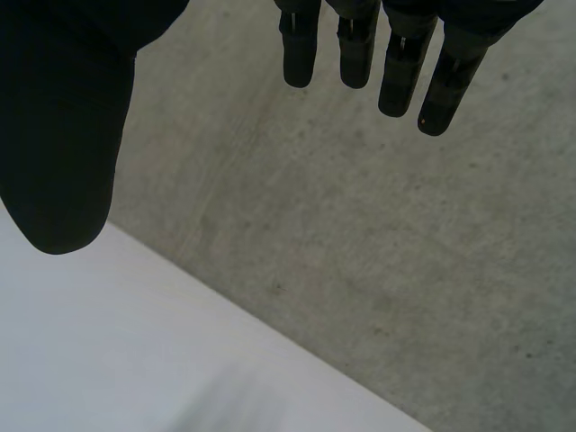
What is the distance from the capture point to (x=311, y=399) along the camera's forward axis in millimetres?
569

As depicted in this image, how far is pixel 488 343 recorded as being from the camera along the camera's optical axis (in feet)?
2.010

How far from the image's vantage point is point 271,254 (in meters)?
0.689

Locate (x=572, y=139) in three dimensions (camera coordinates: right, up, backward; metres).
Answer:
(0.463, 0.118, -0.564)

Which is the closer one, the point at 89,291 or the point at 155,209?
the point at 89,291

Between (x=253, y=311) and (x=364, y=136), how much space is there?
0.396 m

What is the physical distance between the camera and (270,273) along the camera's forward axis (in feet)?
2.269

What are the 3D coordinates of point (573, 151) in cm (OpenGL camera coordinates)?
(46.5, 9.9, -56.5)

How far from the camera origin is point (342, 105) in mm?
643

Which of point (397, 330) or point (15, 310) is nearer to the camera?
point (15, 310)

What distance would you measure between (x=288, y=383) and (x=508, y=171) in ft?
1.658

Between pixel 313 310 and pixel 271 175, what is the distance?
0.272 metres

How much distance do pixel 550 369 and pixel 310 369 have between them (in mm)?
406

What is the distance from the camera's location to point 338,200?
655 mm

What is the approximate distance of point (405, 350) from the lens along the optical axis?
0.644 m

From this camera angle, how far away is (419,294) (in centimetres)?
63.3

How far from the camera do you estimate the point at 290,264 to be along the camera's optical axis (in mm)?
682

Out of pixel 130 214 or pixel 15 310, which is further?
pixel 130 214

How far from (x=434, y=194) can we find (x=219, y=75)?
0.461 m

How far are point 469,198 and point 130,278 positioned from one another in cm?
60.1

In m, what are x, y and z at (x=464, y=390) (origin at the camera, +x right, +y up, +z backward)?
(0.321, -0.316, -0.626)
